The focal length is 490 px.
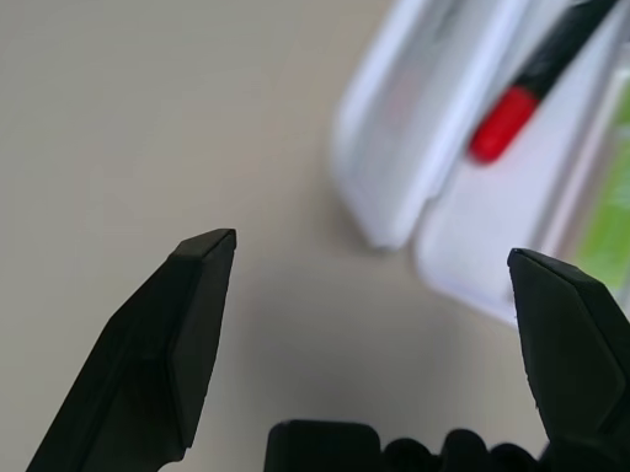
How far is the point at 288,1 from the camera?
0.261m

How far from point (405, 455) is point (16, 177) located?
26.6cm

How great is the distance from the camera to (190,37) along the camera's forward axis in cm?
26.6

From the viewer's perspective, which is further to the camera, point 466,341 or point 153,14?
point 153,14

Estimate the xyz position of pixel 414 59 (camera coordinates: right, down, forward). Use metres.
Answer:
(0.032, -0.058, 0.157)

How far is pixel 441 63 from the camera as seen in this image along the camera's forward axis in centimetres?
18.2

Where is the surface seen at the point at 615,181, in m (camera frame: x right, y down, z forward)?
(0.123, -0.022, 0.193)

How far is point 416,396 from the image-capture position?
19.1cm

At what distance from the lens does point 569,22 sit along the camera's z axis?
0.696ft

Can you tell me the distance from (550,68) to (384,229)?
10.9 centimetres

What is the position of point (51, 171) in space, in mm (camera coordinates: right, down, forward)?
(-136, -33, 257)

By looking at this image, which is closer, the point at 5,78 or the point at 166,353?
the point at 166,353

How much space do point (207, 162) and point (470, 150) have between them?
0.124 m

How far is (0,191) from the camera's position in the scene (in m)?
0.260

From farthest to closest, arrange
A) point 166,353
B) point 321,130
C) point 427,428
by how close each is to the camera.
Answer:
point 321,130
point 427,428
point 166,353

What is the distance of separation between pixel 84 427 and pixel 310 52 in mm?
219

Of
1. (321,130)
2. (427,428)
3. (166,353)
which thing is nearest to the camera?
(166,353)

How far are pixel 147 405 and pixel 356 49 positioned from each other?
20.9 centimetres

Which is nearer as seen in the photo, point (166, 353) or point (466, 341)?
point (166, 353)

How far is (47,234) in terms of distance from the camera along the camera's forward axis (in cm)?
24.6

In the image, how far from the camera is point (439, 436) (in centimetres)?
18.5

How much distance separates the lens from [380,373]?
197 millimetres

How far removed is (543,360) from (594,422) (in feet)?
0.069
